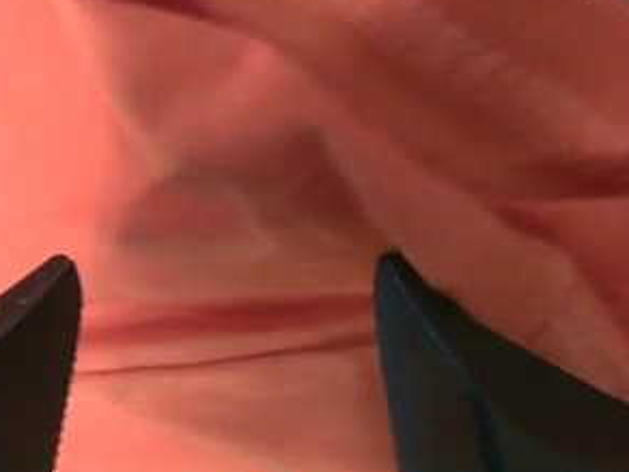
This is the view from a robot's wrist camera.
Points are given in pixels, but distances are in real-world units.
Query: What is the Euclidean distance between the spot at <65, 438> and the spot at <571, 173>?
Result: Around 13.8 cm.
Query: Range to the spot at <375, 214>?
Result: I'd say 14.0 cm.
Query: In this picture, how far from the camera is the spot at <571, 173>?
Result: Roughly 13.3 cm.
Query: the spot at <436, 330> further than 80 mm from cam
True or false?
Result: True
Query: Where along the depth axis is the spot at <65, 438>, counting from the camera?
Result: Its depth is about 20.7 cm.
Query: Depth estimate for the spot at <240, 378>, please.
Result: It's 17.7 cm away.
